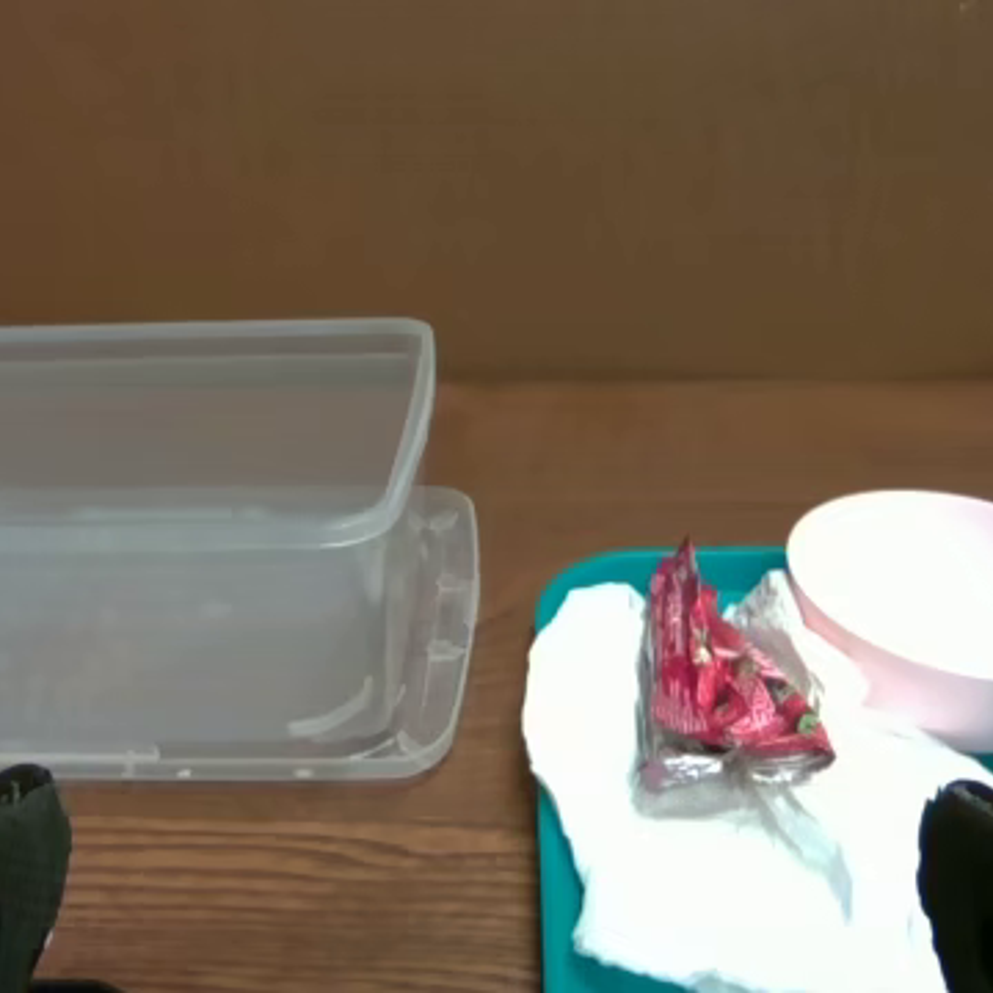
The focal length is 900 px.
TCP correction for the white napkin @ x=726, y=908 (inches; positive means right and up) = [2.5, -5.6]
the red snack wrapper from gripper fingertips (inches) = 8.7
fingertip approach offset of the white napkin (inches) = 4.1
